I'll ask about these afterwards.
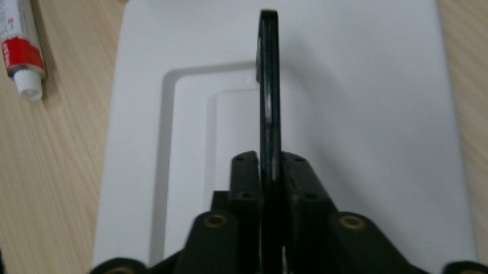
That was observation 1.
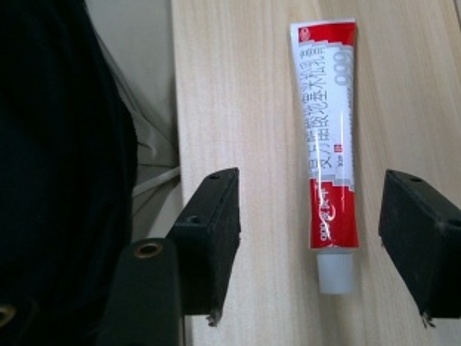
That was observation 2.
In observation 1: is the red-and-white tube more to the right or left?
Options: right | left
left
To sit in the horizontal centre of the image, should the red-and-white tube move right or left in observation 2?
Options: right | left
left
